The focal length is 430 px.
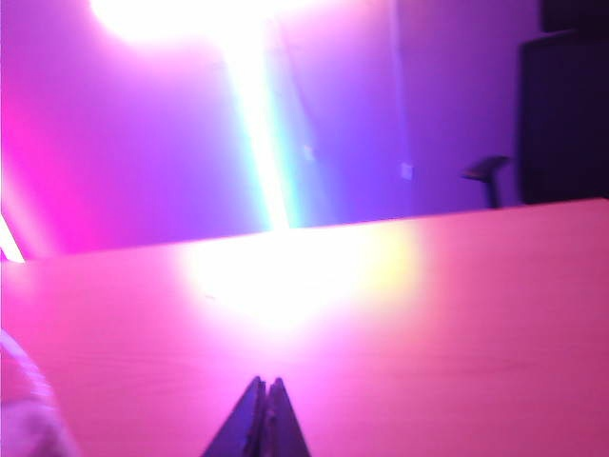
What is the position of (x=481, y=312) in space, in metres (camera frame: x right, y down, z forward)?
(0.173, 0.087, 0.440)

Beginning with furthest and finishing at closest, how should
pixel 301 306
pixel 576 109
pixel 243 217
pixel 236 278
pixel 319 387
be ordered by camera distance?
pixel 243 217 > pixel 576 109 > pixel 236 278 > pixel 301 306 > pixel 319 387

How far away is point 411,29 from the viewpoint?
5.237 feet

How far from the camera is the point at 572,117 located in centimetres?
134.5

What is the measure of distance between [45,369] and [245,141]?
58.90 inches

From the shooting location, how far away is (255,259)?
0.69 metres

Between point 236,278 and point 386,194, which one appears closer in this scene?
point 236,278

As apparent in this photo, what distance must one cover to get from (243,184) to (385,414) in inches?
68.05

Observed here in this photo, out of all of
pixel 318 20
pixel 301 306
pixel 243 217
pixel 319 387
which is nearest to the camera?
pixel 319 387

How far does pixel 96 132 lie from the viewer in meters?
2.00

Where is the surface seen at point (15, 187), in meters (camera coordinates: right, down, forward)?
(-1.511, -0.205, 2.231)

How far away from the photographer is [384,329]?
44.4 centimetres

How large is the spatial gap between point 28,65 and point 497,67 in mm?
1969

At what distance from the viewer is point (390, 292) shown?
51.2 centimetres

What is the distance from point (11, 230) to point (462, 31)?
2440 millimetres

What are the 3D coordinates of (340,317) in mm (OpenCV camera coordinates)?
(34, 101, 481)

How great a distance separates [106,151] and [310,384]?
1970 millimetres

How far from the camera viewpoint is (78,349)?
528 millimetres

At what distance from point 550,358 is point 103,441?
38.4cm

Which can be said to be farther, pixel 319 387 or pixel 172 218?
pixel 172 218

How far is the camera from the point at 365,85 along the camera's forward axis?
171.1cm

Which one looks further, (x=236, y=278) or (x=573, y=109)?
(x=573, y=109)

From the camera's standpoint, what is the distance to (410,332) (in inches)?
16.99
